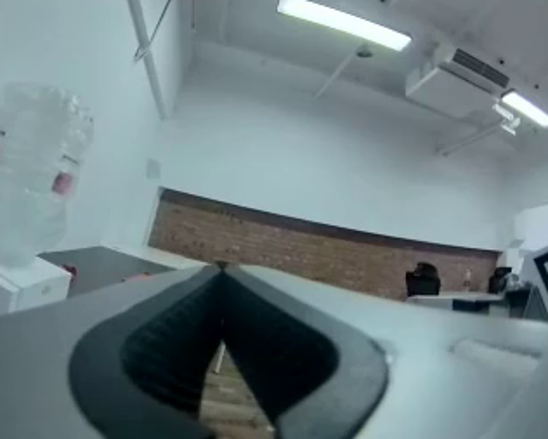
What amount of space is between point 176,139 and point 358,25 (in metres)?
2.03

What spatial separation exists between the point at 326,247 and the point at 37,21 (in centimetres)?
305.8

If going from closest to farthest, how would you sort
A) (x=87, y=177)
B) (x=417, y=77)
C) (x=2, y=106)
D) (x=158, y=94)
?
(x=2, y=106) → (x=87, y=177) → (x=158, y=94) → (x=417, y=77)

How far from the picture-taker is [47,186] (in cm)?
46.0

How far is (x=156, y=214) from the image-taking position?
2563 mm

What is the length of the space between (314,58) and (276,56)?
44.3cm

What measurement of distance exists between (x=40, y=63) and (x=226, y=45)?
227.7 cm

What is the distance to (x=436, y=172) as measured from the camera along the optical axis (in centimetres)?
344.2

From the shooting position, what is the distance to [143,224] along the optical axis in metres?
2.34

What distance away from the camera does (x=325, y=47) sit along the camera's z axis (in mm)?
2390

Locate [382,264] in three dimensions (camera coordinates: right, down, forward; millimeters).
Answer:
(1301, 572, 3259)

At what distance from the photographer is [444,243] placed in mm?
3398

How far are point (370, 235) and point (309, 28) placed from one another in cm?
241.5

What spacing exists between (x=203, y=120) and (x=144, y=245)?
1.44 metres

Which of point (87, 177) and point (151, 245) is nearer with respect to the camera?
point (87, 177)

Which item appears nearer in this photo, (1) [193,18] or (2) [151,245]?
(1) [193,18]

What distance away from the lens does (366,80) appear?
2.74 meters

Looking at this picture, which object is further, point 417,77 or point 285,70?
point 285,70

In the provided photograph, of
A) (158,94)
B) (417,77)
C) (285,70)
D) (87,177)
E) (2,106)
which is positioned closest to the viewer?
(2,106)

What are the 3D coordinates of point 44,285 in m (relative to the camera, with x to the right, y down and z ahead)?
(-0.512, 0.191, 0.484)

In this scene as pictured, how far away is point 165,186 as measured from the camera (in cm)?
247.8

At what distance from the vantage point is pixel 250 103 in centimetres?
276.1

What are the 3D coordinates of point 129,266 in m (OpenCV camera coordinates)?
(-0.787, 0.298, 1.360)
